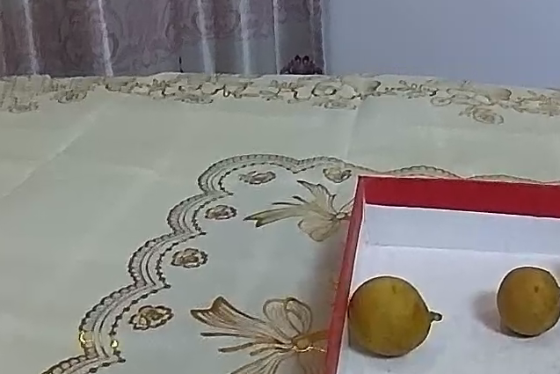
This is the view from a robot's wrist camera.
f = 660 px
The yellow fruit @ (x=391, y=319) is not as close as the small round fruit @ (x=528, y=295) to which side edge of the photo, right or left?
Right
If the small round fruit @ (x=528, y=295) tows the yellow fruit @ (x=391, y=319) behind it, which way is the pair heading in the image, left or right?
Right
